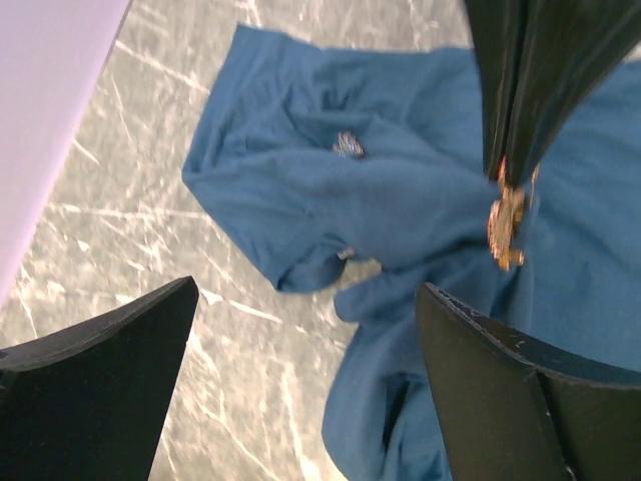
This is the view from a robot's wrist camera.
The left/right displacement of the brooch at (504, 222) relative to the tool tip is 3 inches right.
